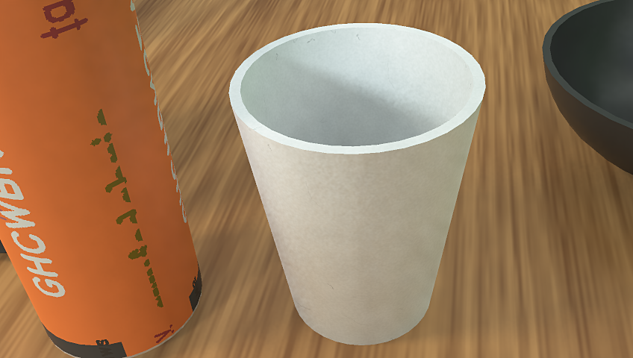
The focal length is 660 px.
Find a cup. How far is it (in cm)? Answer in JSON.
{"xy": [364, 198], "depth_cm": 16.0}
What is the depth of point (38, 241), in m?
0.17
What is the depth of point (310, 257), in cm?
18.3
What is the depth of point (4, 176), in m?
0.16
